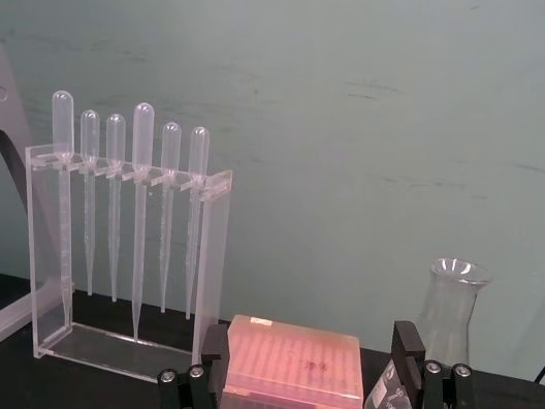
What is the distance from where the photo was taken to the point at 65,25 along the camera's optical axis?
0.701m

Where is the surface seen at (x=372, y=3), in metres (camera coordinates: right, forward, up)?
(0.153, 0.620, 0.308)

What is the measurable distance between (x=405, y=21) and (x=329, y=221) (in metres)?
0.346

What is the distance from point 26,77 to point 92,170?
0.557m

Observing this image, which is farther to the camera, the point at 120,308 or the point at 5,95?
the point at 120,308

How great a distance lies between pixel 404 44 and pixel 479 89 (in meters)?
0.139

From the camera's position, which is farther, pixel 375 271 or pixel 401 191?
pixel 375 271

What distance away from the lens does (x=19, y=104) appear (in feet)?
1.160

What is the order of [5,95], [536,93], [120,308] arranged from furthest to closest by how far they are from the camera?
[536,93] → [120,308] → [5,95]

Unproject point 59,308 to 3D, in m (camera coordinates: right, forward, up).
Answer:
(-0.193, 0.369, -0.094)

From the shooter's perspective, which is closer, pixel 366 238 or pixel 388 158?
pixel 388 158

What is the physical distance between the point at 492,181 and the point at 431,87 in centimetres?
19.0

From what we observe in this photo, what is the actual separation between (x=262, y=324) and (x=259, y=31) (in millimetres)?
486

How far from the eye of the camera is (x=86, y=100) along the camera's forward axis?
72.9cm

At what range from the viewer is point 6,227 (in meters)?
0.837

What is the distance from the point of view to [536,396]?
0.387m

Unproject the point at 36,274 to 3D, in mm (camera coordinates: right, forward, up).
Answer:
(-200, 346, -59)

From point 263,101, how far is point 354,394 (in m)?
0.509

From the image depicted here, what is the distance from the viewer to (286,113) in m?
0.686

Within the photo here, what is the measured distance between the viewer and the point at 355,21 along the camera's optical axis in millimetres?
631

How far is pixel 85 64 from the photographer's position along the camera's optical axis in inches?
28.04

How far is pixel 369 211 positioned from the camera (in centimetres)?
71.5

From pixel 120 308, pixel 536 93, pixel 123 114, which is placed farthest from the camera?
pixel 123 114
